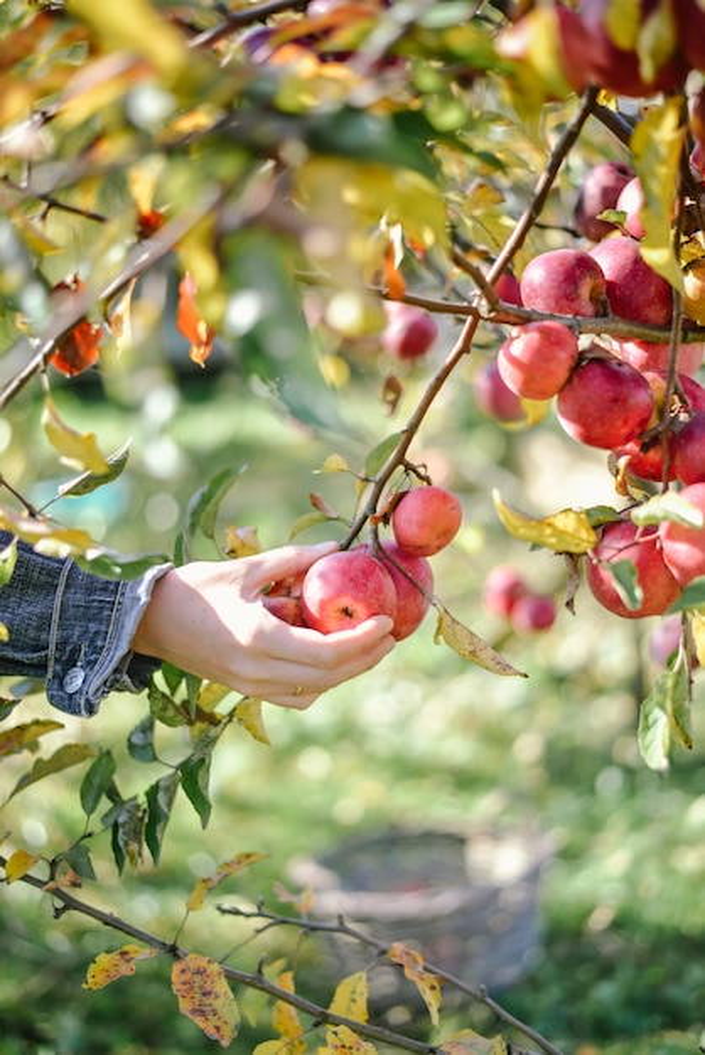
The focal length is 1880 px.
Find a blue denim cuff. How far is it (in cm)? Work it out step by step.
Location: (96, 639)
Edges: (76, 713), (112, 580)
Span in the image = √((112 - 76)² + (713 - 580)²) = 138 px
Actual span ≈ 10.1 cm
Distance from the camera = focal length × actual span / span in the image = 1880 × 10.1 / 138 = 137.6 cm
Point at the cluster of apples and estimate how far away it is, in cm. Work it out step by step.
Location: (375, 572)
Edges: (292, 624), (461, 514)
Span in the image = √((461 - 292)² + (624 - 514)²) = 202 px
Actual span ≈ 14.1 cm
Distance from the camera = focal length × actual span / span in the image = 1880 × 14.1 / 202 = 131.2 cm
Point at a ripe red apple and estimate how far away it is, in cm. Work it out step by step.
Location: (643, 563)
Edges: (604, 526), (660, 614)
Span in the image = √((660 - 604)² + (614 - 526)²) = 104 px
Actual span ≈ 6.7 cm
Distance from the camera = focal length × actual span / span in the image = 1880 × 6.7 / 104 = 121.1 cm
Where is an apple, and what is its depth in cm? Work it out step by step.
Location: (346, 592)
Edges: (301, 602), (392, 580)
Span in the image = √((392 - 301)² + (602 - 580)²) = 94 px
Actual span ≈ 6.4 cm
Distance from the camera = focal length × actual span / span in the image = 1880 × 6.4 / 94 = 128.0 cm
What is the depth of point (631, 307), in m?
1.308
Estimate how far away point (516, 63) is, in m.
0.997
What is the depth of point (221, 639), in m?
1.323
